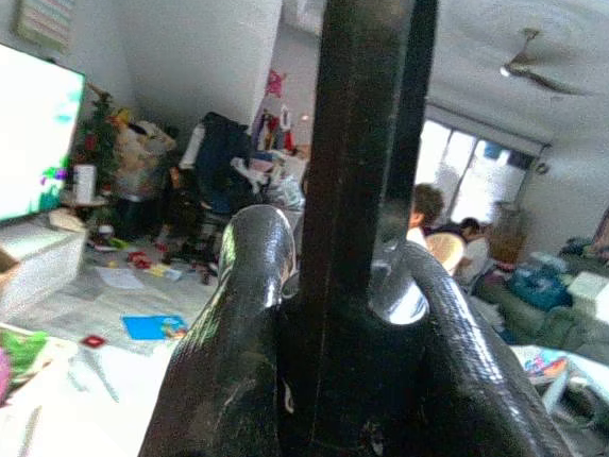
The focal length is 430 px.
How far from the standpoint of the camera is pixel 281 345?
62 millimetres

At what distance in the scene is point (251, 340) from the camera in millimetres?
62

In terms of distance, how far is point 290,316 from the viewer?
6.1 centimetres

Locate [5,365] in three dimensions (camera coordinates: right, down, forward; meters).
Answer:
(-0.515, 0.236, 0.738)

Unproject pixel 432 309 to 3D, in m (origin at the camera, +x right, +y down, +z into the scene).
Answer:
(0.020, 0.013, 0.067)

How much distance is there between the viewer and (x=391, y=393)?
6.0 cm

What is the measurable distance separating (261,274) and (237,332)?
0.014 meters

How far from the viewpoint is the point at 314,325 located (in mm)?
58

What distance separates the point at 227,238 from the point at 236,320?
1.64 inches

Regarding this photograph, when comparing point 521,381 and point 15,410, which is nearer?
point 521,381

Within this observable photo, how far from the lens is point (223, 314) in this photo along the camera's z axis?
0.216 ft

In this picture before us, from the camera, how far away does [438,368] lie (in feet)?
0.198

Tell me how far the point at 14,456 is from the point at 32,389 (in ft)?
1.044

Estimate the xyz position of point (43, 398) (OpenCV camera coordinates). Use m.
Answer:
(-0.542, 0.352, 0.886)

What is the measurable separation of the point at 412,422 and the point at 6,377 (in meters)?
0.899

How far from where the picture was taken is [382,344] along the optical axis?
57 millimetres

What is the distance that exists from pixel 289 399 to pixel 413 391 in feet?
0.059

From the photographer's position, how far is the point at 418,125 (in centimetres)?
6.2
